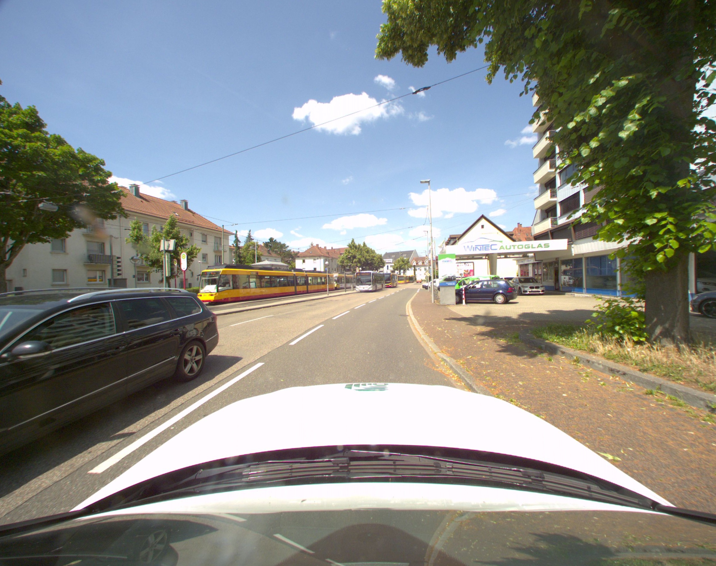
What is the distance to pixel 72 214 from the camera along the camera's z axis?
656 inches

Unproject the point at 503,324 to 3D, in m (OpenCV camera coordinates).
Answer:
(4.65, 1.39, 8.89)

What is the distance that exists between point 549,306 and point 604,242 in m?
10.5

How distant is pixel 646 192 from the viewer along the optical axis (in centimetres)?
384

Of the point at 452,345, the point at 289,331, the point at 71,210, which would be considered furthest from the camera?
the point at 71,210

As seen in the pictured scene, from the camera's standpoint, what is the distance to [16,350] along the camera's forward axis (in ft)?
7.78

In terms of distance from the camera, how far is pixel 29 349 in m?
2.34

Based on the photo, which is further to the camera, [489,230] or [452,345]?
[489,230]

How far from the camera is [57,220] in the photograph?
16191 millimetres

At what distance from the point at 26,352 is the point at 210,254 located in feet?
149

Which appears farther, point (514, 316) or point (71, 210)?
point (71, 210)

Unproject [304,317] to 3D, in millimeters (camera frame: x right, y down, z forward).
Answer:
(-2547, 1571, 11721)

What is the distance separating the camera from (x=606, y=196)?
4.26 meters

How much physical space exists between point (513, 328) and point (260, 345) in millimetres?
7178

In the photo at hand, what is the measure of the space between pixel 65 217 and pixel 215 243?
2728 centimetres

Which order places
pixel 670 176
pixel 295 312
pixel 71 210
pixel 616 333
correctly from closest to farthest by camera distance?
pixel 670 176, pixel 616 333, pixel 295 312, pixel 71 210

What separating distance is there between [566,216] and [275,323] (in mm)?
9331

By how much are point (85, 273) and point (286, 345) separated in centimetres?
3252

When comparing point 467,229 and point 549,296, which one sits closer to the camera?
point 549,296

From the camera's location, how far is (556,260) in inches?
989

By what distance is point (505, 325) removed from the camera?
8.37 m

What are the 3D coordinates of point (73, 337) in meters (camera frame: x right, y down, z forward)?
(-3.36, 0.64, 3.11)

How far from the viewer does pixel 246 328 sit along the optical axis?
29.9ft
